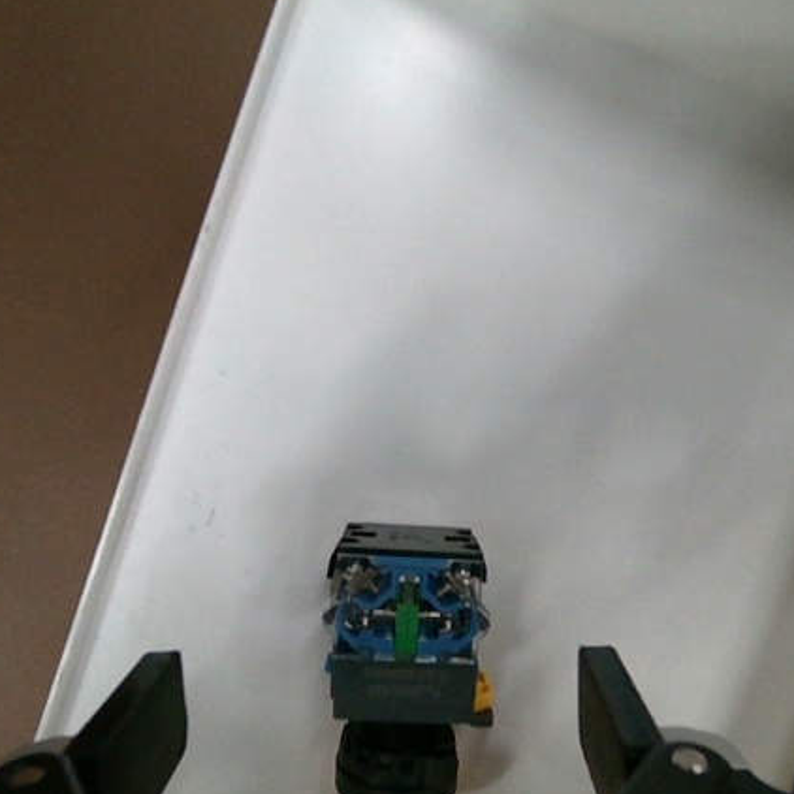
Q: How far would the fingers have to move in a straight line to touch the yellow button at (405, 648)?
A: 5.2 cm
